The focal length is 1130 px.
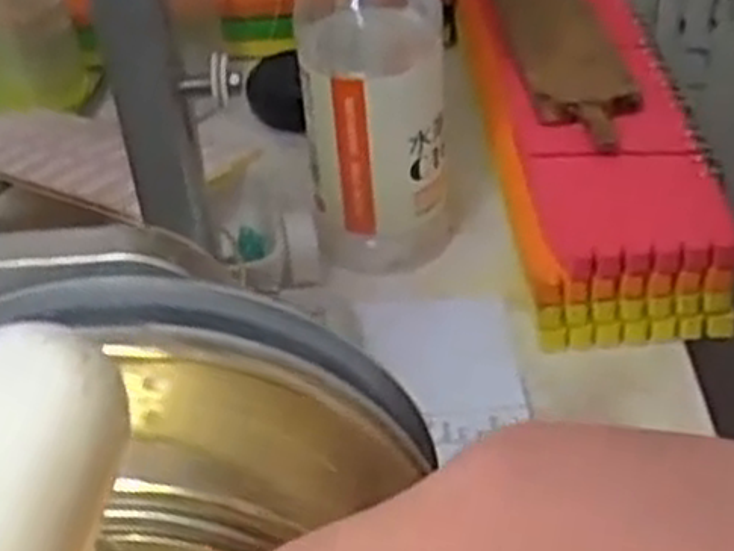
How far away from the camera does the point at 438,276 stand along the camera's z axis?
1.688 ft

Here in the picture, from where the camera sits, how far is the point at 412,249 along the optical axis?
51.1 cm

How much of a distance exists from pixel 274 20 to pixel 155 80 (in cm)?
26.9

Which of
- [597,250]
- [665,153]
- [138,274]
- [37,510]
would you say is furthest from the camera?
[665,153]

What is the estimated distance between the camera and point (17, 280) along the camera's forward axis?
215 mm

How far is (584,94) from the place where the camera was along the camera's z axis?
0.51 metres

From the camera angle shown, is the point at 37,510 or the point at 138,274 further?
the point at 138,274

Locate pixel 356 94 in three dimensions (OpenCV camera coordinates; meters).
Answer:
(-0.005, -0.074, 0.459)

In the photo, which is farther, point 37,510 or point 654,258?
point 654,258

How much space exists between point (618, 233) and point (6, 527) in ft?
1.20

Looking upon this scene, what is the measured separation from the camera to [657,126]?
0.51 meters

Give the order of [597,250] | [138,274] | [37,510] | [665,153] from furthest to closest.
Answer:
[665,153] > [597,250] > [138,274] > [37,510]

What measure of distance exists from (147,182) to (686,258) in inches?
8.32

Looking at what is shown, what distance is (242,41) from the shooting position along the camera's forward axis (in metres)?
0.64

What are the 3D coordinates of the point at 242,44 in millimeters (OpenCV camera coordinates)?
(-72, -133, 638)

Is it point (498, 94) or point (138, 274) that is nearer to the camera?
point (138, 274)

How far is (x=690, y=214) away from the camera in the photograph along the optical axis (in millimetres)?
462

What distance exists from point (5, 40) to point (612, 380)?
0.35m

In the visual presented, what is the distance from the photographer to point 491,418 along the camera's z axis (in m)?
0.45

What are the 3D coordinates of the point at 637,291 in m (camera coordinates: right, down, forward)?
(0.108, 0.006, 0.461)

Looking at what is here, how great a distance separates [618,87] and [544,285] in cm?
11.0

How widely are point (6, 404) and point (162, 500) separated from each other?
0.223 ft

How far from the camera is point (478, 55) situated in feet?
1.73
